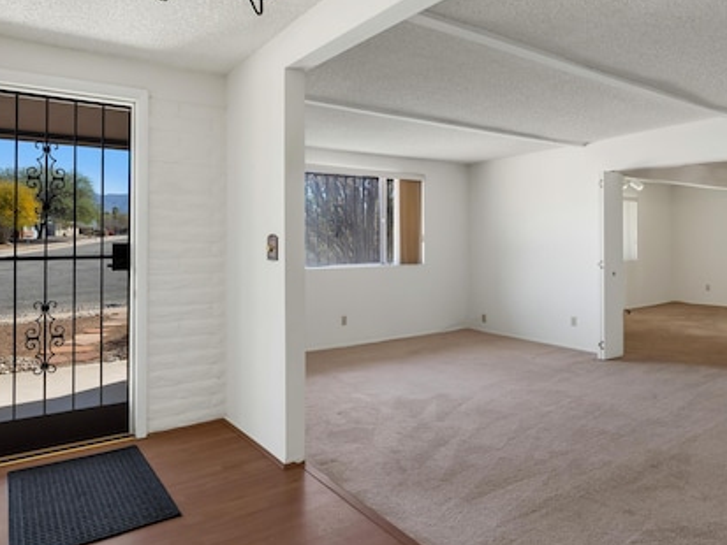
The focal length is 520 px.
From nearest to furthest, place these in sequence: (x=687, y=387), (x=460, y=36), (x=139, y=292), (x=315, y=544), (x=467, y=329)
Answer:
(x=315, y=544) → (x=460, y=36) → (x=139, y=292) → (x=687, y=387) → (x=467, y=329)

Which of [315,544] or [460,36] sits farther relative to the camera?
[460,36]

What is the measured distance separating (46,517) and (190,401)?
118 cm

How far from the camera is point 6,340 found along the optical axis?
17.1ft

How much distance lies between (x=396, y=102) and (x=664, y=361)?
388cm

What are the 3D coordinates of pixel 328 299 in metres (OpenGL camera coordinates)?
(-0.42, -0.31, -6.28)

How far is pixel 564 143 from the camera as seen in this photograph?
586 centimetres

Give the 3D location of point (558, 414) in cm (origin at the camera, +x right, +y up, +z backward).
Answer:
(143, -103, -382)

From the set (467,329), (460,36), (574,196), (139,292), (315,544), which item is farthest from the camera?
(467,329)

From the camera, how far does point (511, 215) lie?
22.7ft

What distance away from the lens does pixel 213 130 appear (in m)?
3.55

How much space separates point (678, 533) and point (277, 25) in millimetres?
3124

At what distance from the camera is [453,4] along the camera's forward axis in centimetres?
249

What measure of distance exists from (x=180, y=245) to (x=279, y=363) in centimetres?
114

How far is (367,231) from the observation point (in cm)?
678

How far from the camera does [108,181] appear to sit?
3.64m

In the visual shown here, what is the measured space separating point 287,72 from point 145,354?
6.47 ft

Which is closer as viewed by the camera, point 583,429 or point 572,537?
point 572,537

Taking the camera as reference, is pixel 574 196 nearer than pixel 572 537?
No

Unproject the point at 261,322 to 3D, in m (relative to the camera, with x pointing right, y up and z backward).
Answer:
(-0.61, -0.29, -3.16)

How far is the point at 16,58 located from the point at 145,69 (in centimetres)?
69

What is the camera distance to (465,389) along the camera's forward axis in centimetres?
448

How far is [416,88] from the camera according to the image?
12.5 ft
